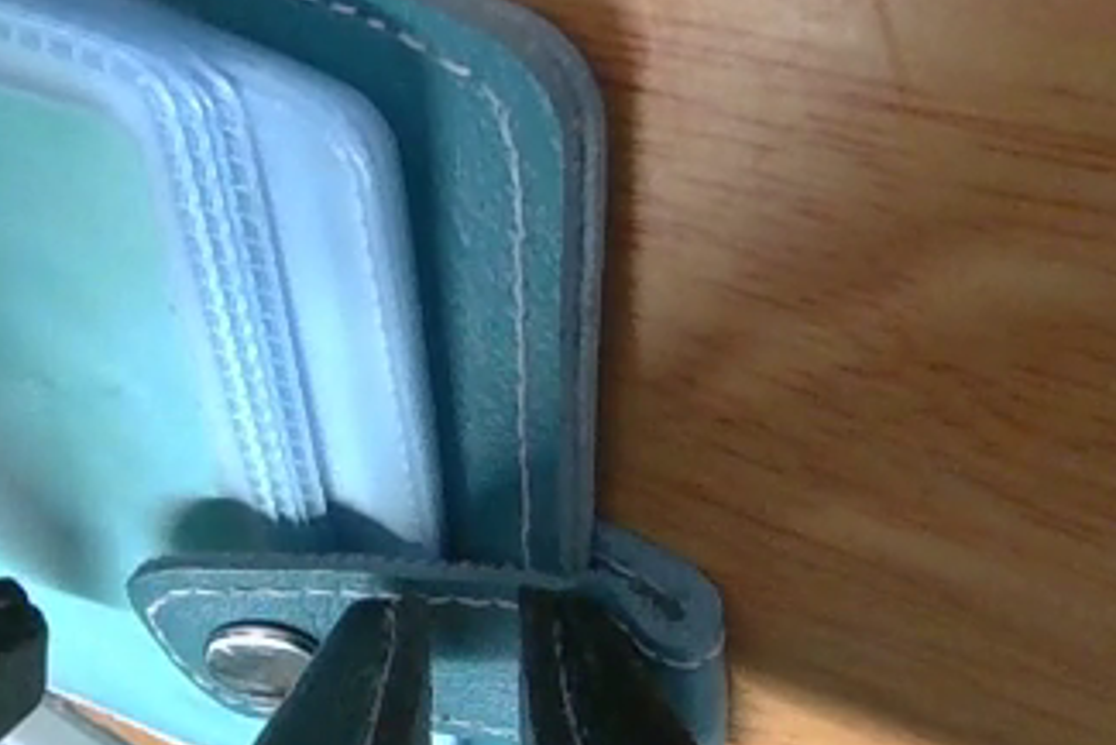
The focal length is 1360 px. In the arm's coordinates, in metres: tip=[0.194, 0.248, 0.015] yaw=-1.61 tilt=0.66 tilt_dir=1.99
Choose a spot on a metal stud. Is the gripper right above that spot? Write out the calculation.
Metal stud: pixel (259, 660)
Where the gripper would land: (476, 667)
Gap right in the picture ≈ -0.015 m
Gap up in the picture ≈ -0.005 m
Picture right, in the arm's axes = (cos(yaw), sin(yaw)) = (cos(-1.61), sin(-1.61)) = (-0.039, -0.999)
Picture up, in the arm's axes = (-sin(yaw), cos(yaw)) = (0.999, -0.039)
Move = gap right × picture right + gap up × picture up = -0.015 × (-0.039, -0.999) + (-0.005) × (0.999, -0.039) = (-0.004, 0.015) m
Target = tip + move = (0.194, 0.248) + (-0.004, 0.015) = (0.190, 0.263) m
Distance to move = √((-0.004)² + 0.015²) = 0.016 m
Lined up (within 0.02 m)? 0.016 < 0.02, so yes
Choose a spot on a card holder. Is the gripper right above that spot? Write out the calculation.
Card holder: pixel (516, 238)
Where the gripper would land: (476, 667)
Gap right in the picture ≈ 0.000 m
Gap up in the picture ≈ 0.039 m
Picture right, in the arm's axes = (cos(yaw), sin(yaw)) = (cos(-1.61), sin(-1.61)) = (-0.039, -0.999)
Picture up, in the arm's axes = (-sin(yaw), cos(yaw)) = (0.999, -0.039)
Move = gap right × picture right + gap up × picture up = 0.000 × (-0.039, -0.999) + 0.039 × (0.999, -0.039) = (0.039, -0.002) m
Target = tip + move = (0.194, 0.248) + (0.039, -0.002) = (0.233, 0.246) m
Distance to move = √(0.039² + (-0.002)²) = 0.039 m
Lined up (within 0.02 m)? 0.039 ≥ 0.02, so no
